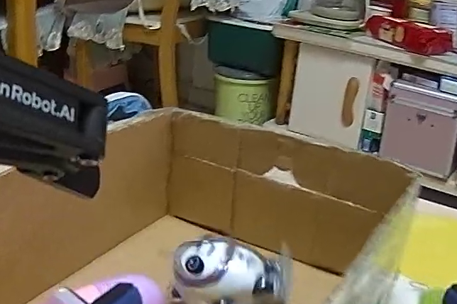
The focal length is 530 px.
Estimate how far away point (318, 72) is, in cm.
141.9
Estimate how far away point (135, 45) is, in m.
1.844
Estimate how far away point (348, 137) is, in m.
1.429
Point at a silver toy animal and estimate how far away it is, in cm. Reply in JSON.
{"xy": [226, 273], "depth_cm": 29.4}
